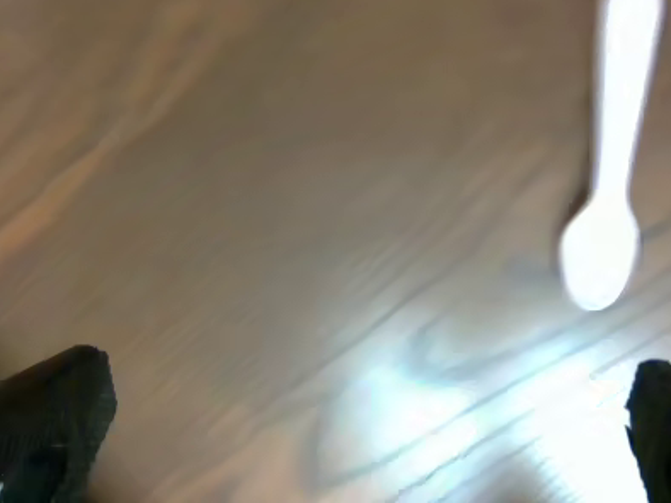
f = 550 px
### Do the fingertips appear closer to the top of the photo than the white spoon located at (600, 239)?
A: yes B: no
B

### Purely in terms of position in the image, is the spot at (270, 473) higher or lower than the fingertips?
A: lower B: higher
A

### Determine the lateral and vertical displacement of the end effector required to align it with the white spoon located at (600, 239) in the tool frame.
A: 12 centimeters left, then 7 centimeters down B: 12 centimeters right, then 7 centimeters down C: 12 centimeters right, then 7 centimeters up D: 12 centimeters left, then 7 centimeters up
B

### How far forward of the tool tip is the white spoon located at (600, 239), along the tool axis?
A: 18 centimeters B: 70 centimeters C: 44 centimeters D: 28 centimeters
A

